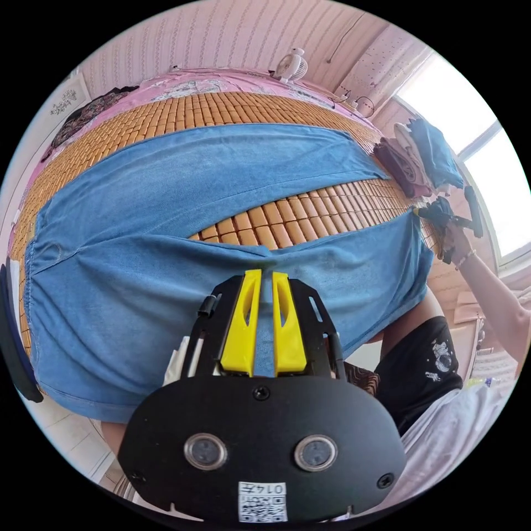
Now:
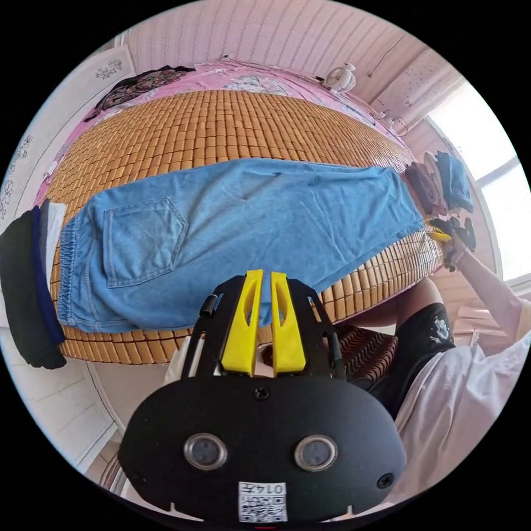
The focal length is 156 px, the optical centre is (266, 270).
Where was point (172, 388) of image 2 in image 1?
on the gripper
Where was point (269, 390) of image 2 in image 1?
on the gripper
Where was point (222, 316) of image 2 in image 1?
on the gripper
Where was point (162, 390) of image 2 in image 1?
on the gripper
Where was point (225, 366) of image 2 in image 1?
on the gripper
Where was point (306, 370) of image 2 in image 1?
on the gripper
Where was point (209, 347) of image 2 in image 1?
on the gripper
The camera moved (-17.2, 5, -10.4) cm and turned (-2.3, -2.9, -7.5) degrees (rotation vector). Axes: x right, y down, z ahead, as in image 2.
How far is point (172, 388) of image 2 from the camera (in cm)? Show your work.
Match in image 1: it moves with the camera, so can't triangulate
Estimated depth ≈ 4.3 cm
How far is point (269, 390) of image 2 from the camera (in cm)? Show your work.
Match in image 1: it moves with the camera, so can't triangulate
Estimated depth ≈ 4.7 cm
